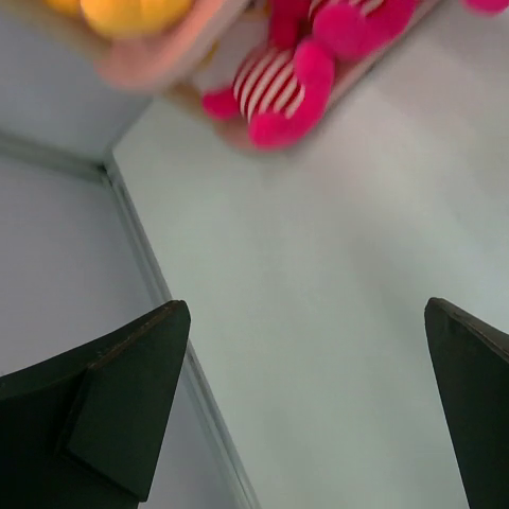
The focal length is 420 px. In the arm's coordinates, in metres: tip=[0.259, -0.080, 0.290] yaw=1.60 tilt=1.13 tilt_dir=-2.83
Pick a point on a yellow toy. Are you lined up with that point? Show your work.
Yellow toy: pixel (111, 18)
Where the gripper would land if it went straight down: (461, 321)
Error right in the picture ≈ -0.151 m
Error up in the picture ≈ 0.194 m
Picture right, in the arm's axes = (cos(yaw), sin(yaw)) = (cos(1.60), sin(1.60)) = (-0.029, 1.000)
Picture up, in the arm's axes = (-sin(yaw), cos(yaw)) = (-1.000, -0.029)
Move = error right × picture right + error up × picture up = -0.151 × (-0.029, 1.000) + 0.194 × (-1.000, -0.029) = (-0.190, -0.157) m
Goal = tip + move = (0.259, -0.080) + (-0.190, -0.157) = (0.069, -0.237) m
Length of the move = √((-0.190)² + (-0.157)²) = 0.246 m
Lined up (within 0.02 m)? 0.246 ≥ 0.02, so no
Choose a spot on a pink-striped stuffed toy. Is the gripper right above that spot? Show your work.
Pink-striped stuffed toy: pixel (281, 87)
Where the gripper would land if it went straight down: (461, 321)
Error right in the picture ≈ -0.123 m
Error up in the picture ≈ 0.215 m
Picture right, in the arm's axes = (cos(yaw), sin(yaw)) = (cos(1.60), sin(1.60)) = (-0.029, 1.000)
Picture up, in the arm's axes = (-sin(yaw), cos(yaw)) = (-1.000, -0.029)
Move = error right × picture right + error up × picture up = -0.123 × (-0.029, 1.000) + 0.215 × (-1.000, -0.029) = (-0.211, -0.129) m
Goal = tip + move = (0.259, -0.080) + (-0.211, -0.129) = (0.048, -0.209) m
Length of the move = √((-0.211)² + (-0.129)²) = 0.247 m
Lined up (within 0.02 m)? 0.247 ≥ 0.02, so no
